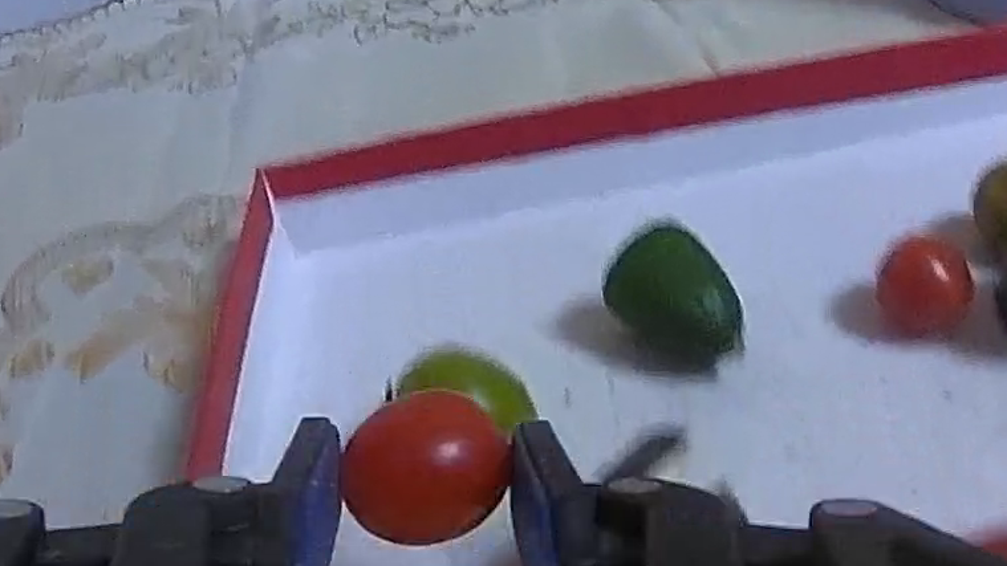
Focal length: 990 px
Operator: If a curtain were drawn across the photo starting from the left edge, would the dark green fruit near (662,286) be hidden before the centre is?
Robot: no
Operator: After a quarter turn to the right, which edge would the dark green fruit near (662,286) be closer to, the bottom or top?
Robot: bottom
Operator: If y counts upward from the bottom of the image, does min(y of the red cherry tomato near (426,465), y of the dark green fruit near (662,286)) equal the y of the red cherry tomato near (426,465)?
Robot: yes
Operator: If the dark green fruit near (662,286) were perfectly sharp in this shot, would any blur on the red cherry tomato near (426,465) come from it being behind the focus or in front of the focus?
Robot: in front of the focus
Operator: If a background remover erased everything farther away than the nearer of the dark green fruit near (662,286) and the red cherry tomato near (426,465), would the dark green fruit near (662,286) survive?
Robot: no
